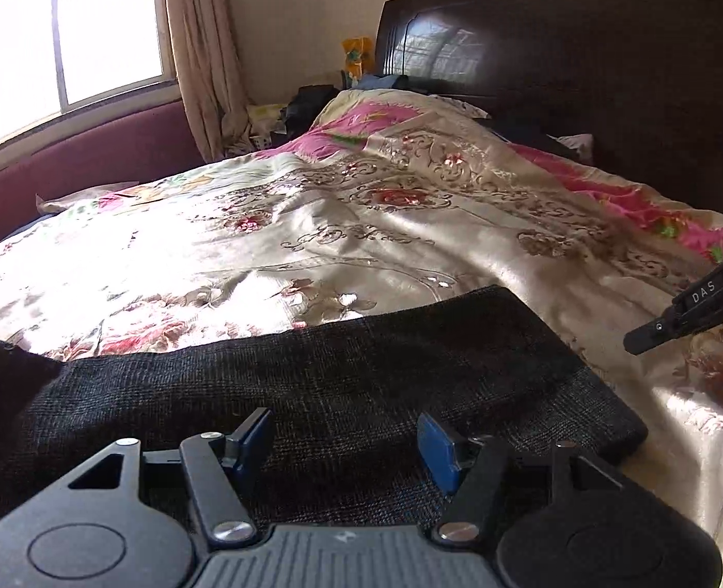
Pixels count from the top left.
1. Camera-to-point x=434, y=120 range? Give it in cm. Format: JSON
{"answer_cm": 81}
2. What's the range from the camera to point x=223, y=503? Give it in cm. Format: JSON
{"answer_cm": 6}
3. At what distance from the camera does the dark wooden headboard at x=575, y=71 appear? Give it in cm. Format: JSON
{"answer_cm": 72}
4. How far does the camera sit from point x=38, y=176? Give it in cm. Format: JSON
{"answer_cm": 140}
5. Checking: how far is point x=341, y=6 from my camera right now? Give it in cm. Format: JSON
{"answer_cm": 158}
6. For the log: distance between point x=434, y=120 and the dark wooden headboard at x=575, y=71? Give it in cm. Format: JSON
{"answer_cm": 40}
